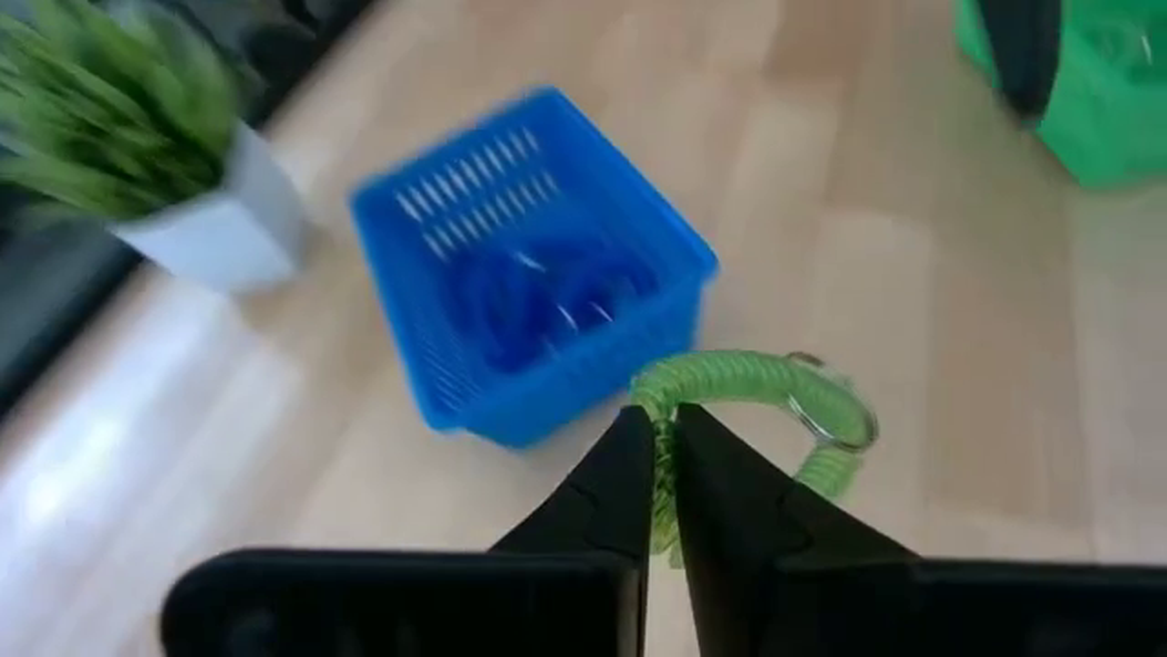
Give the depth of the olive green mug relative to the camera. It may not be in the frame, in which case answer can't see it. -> can't see it
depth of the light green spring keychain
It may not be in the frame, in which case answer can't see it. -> approx. 12.4 centimetres
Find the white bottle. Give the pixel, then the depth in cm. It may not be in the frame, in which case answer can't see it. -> can't see it
